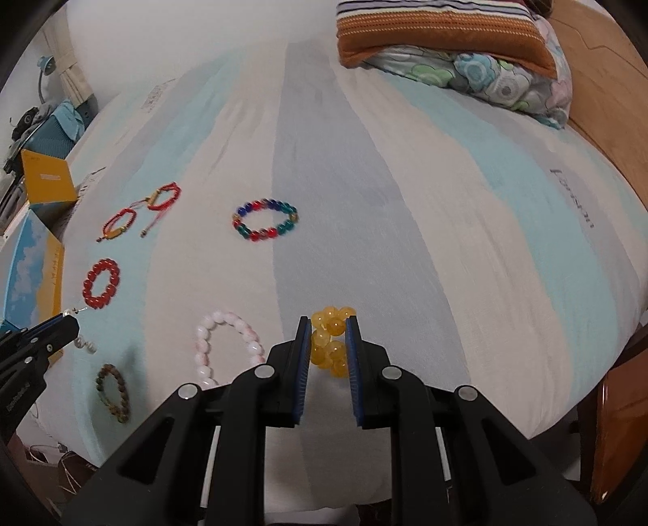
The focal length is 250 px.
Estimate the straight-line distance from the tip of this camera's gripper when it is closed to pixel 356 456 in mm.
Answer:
111

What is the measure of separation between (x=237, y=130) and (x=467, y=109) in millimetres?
523

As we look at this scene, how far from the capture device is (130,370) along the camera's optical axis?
0.17 meters

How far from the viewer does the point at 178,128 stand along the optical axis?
438 millimetres

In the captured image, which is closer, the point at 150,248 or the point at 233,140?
the point at 150,248

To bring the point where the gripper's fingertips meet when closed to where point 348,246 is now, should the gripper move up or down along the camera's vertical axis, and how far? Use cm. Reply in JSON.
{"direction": "up", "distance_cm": 5.3}

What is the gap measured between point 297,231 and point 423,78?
2.187 ft

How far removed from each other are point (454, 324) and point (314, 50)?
0.99 meters

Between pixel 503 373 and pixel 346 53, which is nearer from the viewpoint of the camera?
pixel 503 373

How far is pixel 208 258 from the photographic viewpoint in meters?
0.23

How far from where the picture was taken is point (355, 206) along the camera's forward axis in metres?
0.27

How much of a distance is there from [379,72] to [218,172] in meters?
0.61

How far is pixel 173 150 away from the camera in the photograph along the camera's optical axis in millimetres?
378

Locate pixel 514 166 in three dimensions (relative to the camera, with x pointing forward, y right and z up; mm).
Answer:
(316, 312, 166)

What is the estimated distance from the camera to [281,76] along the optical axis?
56.4 centimetres

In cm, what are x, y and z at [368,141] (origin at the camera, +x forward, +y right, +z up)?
(34.1, 5.7, 18.4)

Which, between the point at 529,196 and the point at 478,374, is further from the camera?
the point at 529,196

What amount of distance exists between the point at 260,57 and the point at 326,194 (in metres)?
0.84

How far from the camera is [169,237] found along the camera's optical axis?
0.827ft

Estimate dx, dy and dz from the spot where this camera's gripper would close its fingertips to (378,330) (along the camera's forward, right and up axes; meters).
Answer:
(0.067, 0.038, -0.018)

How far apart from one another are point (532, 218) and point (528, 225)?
2.0cm

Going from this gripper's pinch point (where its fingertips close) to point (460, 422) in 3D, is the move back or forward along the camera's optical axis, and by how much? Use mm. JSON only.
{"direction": "back", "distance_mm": 78}

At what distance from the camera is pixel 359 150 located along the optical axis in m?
0.33

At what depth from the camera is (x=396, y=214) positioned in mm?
259

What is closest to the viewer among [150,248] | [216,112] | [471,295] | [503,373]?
[503,373]

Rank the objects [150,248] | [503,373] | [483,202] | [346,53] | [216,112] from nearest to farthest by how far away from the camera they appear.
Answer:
[503,373]
[150,248]
[483,202]
[216,112]
[346,53]

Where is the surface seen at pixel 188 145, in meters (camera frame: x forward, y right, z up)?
(0.380, -0.271, 0.225)
